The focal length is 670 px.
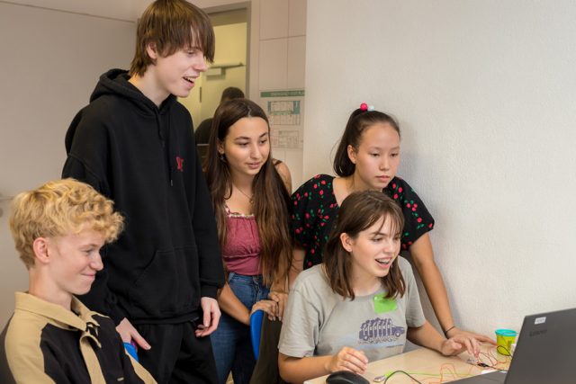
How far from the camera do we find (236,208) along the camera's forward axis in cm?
249

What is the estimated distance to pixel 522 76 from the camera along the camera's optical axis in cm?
222

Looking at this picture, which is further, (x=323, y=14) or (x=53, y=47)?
(x=53, y=47)

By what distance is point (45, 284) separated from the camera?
159 cm

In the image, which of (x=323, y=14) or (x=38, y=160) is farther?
(x=38, y=160)

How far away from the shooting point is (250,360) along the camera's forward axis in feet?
8.17

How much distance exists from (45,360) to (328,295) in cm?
90

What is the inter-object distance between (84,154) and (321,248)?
3.27 feet

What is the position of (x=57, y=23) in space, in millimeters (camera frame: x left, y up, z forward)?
(1393, 1016, 4031)

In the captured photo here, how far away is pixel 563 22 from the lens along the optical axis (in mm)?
2104

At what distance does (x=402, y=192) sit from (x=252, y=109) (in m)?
0.63

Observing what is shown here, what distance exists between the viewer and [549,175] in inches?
84.9

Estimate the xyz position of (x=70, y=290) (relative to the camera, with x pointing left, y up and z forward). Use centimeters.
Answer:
(52, -24, 161)

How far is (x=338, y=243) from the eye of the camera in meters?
2.11

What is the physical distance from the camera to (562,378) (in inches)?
64.7

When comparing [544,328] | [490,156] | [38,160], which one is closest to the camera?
[544,328]

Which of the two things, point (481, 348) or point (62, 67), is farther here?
point (62, 67)

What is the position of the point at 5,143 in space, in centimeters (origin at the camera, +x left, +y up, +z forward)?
(163, 28, 386)

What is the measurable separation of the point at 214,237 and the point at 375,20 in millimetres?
1111

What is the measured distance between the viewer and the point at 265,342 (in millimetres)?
2148

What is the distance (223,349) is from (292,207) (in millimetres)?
591

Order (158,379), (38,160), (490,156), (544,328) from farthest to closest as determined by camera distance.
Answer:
(38,160)
(490,156)
(158,379)
(544,328)

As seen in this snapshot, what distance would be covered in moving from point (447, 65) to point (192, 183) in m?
1.03
